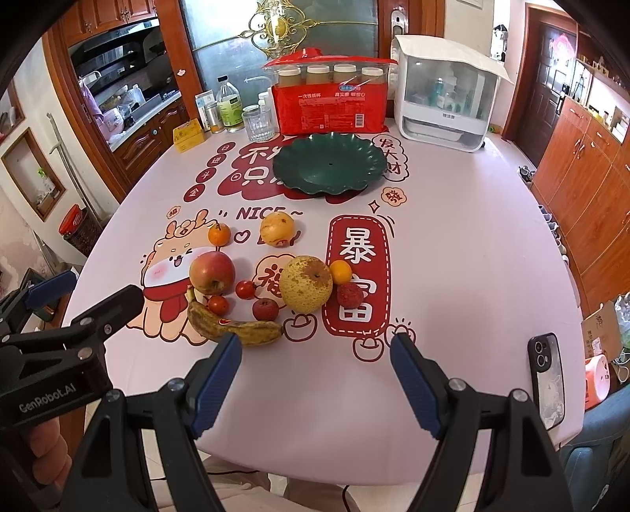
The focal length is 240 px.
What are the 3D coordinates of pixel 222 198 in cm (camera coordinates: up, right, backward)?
(15.2, -19.7, -46.4)

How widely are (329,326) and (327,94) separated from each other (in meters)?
0.525

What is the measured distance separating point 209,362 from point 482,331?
0.345 metres

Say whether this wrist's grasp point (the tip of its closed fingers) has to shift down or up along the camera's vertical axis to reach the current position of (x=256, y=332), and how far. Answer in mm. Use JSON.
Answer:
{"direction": "down", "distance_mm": 36}

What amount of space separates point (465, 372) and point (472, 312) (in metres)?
0.091

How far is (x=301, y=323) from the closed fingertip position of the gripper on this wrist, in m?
0.186

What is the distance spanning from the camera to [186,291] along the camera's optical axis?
35.0cm

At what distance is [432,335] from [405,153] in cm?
43.7

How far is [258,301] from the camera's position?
0.306 meters

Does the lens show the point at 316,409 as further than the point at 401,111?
No

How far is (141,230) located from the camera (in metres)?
0.447

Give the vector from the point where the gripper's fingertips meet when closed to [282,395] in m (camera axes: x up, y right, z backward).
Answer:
(-0.115, -0.041, -0.134)

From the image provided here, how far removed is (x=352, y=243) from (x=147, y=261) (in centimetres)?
39.4

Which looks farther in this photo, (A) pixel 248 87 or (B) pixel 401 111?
(A) pixel 248 87

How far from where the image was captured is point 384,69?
42.4cm

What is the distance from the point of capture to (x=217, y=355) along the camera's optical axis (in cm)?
9.5

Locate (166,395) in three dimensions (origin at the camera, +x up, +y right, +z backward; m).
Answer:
(-0.047, -0.056, -0.069)

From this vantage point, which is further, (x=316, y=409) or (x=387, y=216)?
(x=387, y=216)

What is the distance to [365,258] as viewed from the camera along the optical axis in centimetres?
35.7

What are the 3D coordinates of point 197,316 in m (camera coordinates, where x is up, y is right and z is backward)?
(-0.061, -0.156, -0.288)

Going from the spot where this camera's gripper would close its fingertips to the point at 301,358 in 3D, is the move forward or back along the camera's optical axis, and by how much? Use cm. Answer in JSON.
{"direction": "forward", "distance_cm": 15.7}

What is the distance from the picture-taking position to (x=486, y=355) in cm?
25.9

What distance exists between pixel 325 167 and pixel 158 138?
5.261ft

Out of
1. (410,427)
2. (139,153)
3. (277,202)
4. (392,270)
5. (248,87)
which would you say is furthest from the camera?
(139,153)

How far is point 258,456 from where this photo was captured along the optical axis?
22.2cm

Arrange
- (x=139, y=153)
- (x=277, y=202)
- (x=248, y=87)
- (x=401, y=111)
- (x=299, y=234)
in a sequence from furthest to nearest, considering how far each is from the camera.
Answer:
(x=139, y=153)
(x=248, y=87)
(x=401, y=111)
(x=277, y=202)
(x=299, y=234)

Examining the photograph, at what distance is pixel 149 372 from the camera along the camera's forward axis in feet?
0.919
